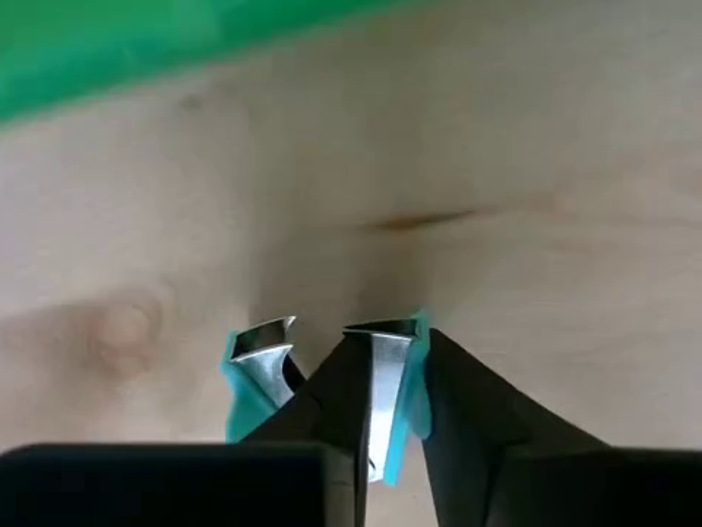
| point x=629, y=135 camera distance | 3.9 inches |
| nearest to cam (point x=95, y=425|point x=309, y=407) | point x=309, y=407 |
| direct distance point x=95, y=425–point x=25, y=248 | 2.1 inches |
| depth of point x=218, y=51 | 3.6 inches |
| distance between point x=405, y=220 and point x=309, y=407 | 2.0 inches |
